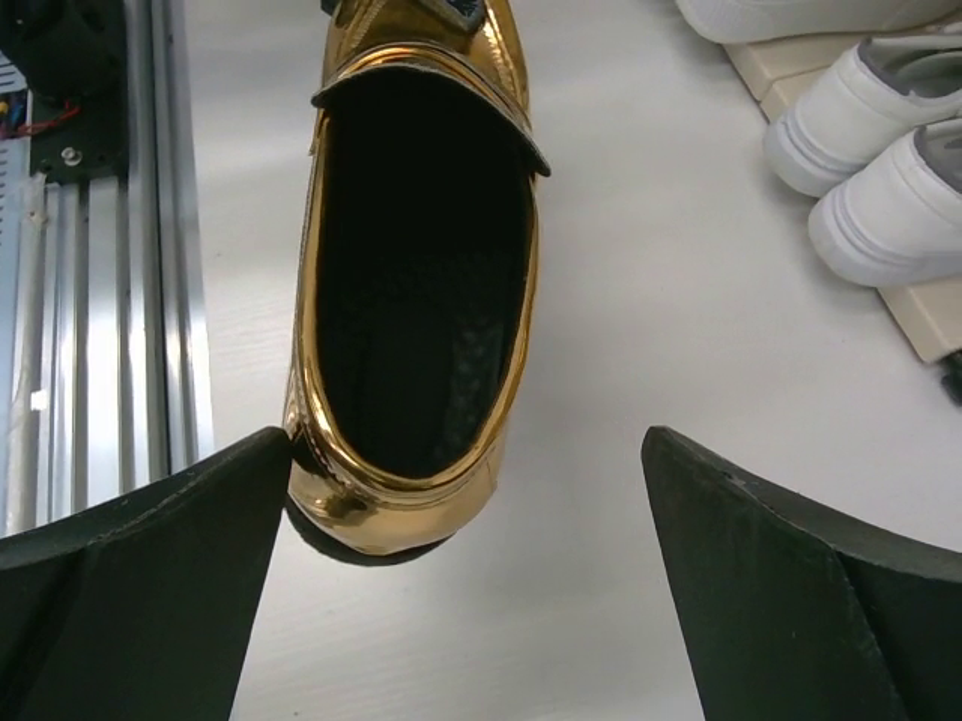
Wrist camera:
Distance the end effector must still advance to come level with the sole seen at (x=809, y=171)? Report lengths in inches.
10.1 in
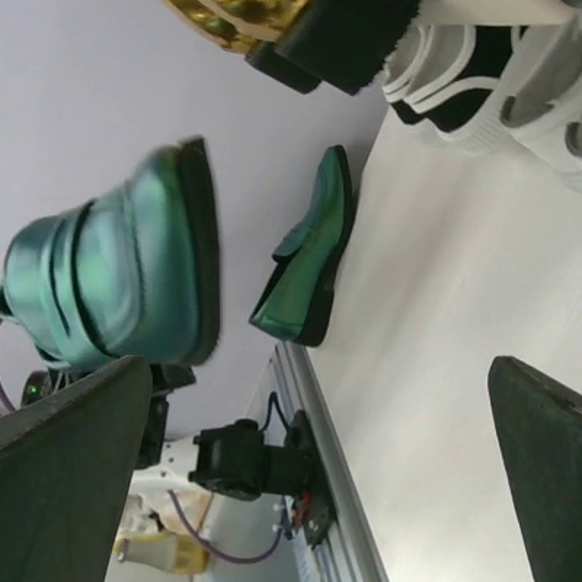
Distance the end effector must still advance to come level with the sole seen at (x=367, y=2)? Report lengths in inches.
4.3 in
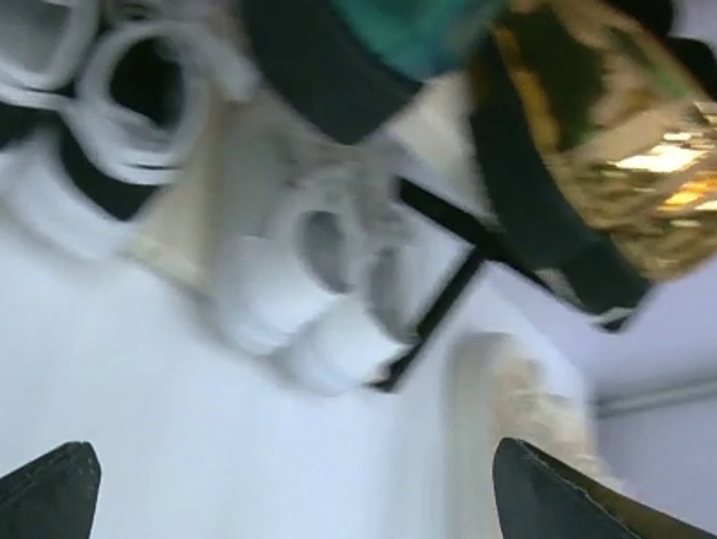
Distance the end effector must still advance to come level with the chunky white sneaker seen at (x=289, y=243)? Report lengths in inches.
10.5 in
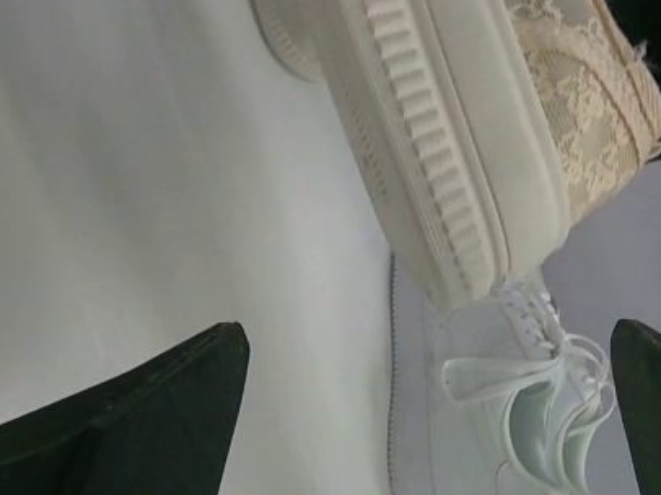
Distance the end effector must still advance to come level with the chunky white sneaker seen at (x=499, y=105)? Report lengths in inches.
1.9 in
